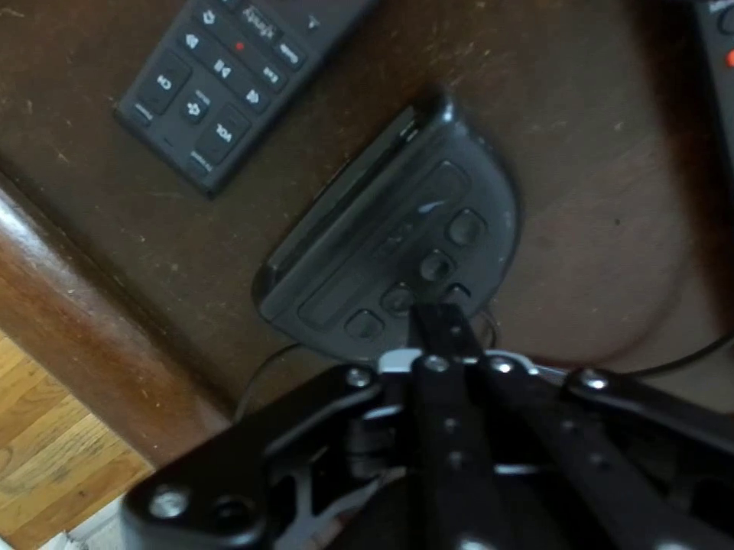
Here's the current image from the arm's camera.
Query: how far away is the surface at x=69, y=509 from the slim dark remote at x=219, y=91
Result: 125.0 cm
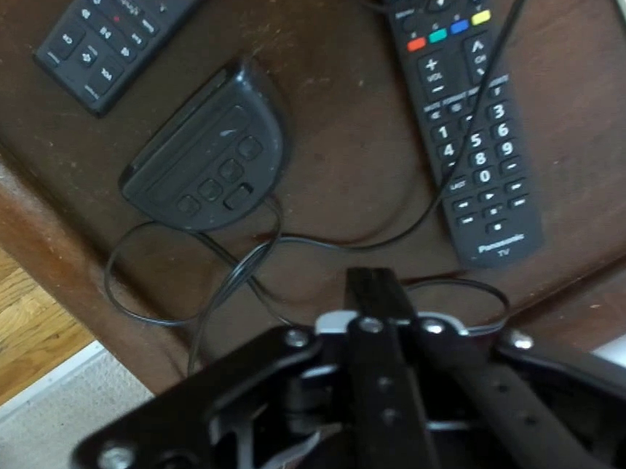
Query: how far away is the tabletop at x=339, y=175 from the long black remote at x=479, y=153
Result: 7.9 cm
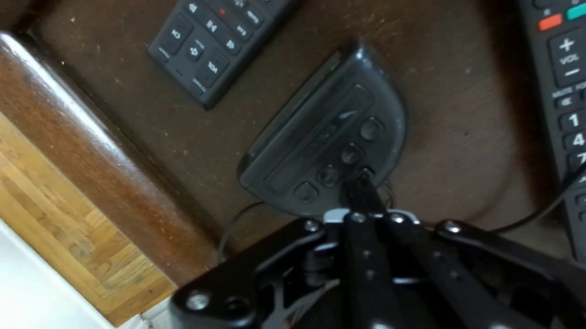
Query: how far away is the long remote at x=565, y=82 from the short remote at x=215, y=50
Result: 16.7 cm
